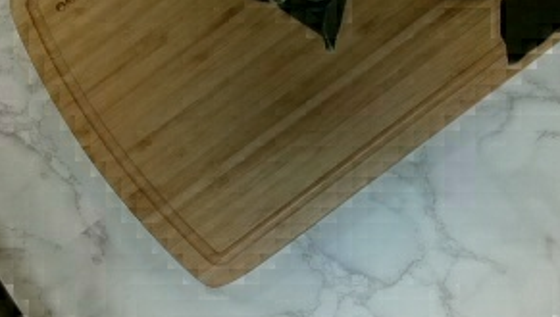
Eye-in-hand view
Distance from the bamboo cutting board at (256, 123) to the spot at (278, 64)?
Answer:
About 49 millimeters, straight-line.
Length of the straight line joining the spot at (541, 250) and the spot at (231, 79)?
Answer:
Around 265 millimeters.
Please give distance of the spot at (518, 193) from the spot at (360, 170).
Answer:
Approximately 119 millimeters.
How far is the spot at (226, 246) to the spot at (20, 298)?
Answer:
The distance is about 170 millimeters.
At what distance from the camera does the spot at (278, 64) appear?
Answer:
Close to 456 millimeters.
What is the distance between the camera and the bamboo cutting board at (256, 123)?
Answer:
Around 452 millimeters.
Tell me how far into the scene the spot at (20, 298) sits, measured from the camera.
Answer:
Looks like 472 millimeters.
